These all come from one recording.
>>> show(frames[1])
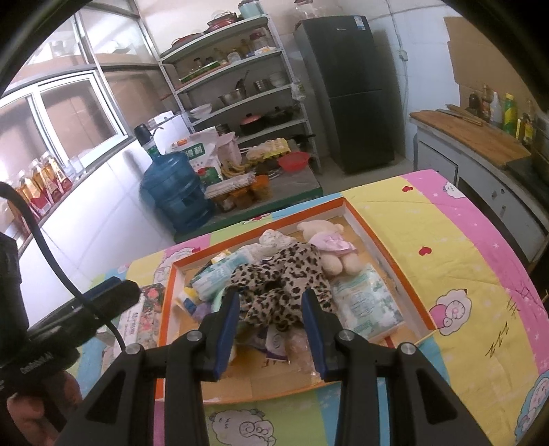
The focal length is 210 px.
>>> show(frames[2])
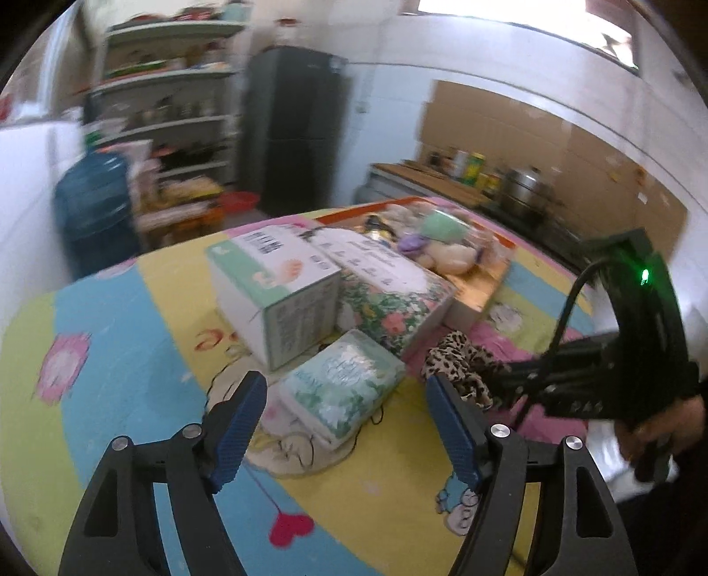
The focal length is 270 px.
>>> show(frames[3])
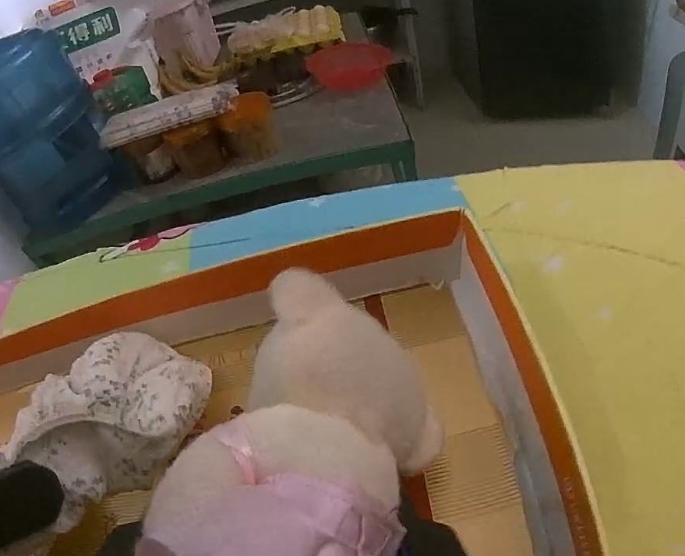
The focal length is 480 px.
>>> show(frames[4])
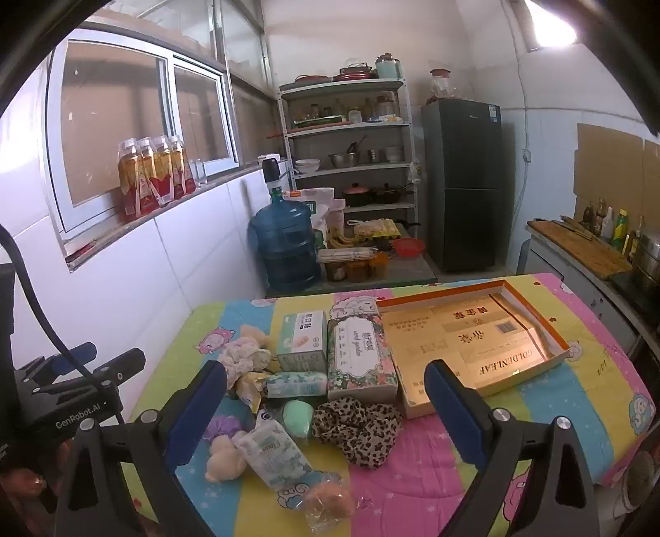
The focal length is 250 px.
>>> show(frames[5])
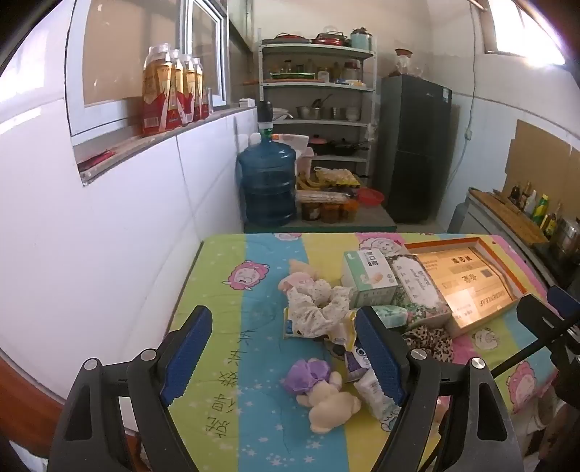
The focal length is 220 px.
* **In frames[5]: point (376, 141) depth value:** 81.7in
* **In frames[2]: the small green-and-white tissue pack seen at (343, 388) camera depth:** 6.3in
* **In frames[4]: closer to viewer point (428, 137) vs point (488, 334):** point (488, 334)
